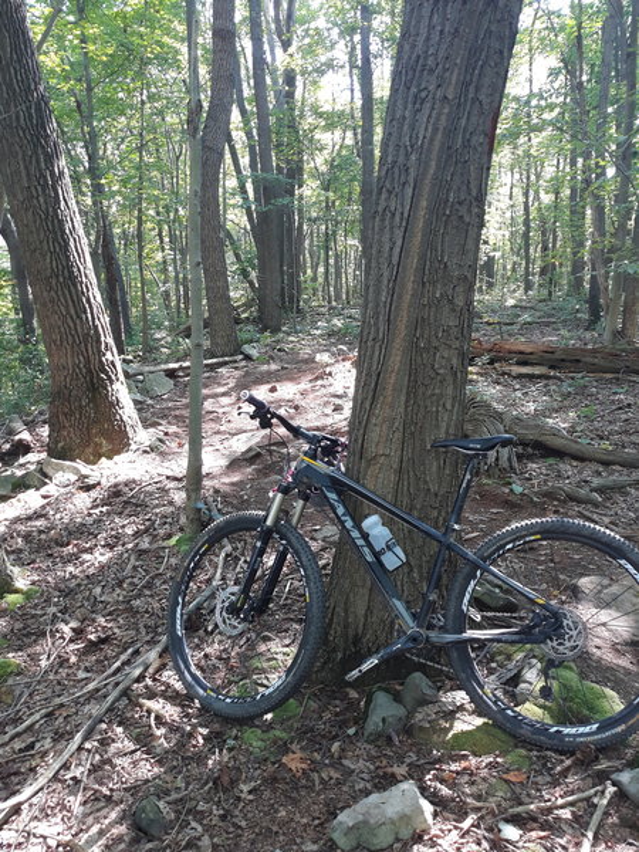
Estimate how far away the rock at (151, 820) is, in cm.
223.0
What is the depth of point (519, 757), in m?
2.35
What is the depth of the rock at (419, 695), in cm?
265.8
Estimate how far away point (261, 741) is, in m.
2.60
